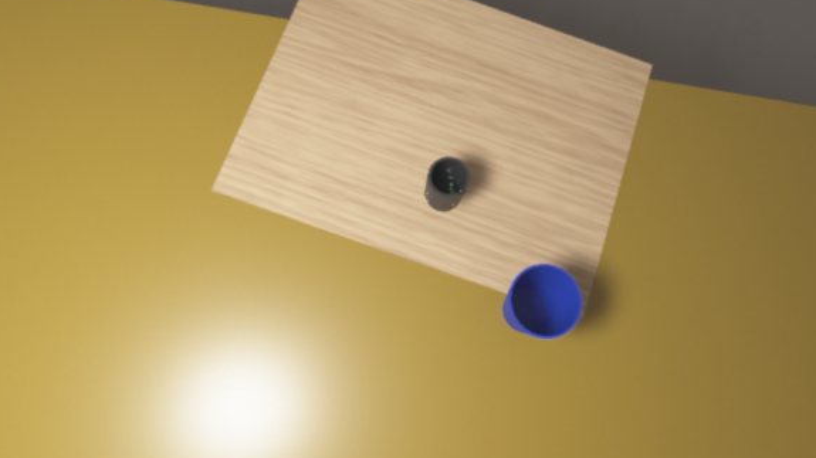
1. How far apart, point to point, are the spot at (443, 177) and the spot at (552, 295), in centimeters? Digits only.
21
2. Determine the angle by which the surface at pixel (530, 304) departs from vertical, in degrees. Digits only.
90
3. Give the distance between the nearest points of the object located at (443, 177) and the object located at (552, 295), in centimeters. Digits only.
12
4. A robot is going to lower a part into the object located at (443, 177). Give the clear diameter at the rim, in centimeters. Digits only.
4
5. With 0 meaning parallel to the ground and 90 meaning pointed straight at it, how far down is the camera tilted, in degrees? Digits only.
76
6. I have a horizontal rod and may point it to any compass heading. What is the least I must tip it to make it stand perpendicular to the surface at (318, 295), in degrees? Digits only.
90
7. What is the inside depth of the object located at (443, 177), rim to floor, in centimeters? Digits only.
6
